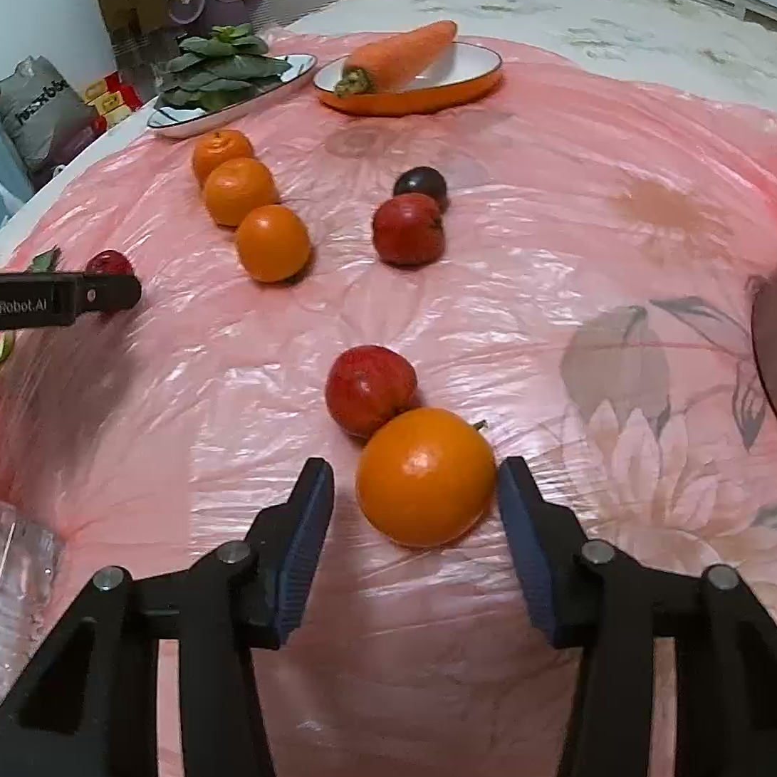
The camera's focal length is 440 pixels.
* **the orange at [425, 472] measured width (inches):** 1.5
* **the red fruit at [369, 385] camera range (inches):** 5.2
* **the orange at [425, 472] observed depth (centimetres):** 10.9
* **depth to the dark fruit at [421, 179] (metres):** 0.202
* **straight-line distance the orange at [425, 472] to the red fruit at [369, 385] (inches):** 1.4
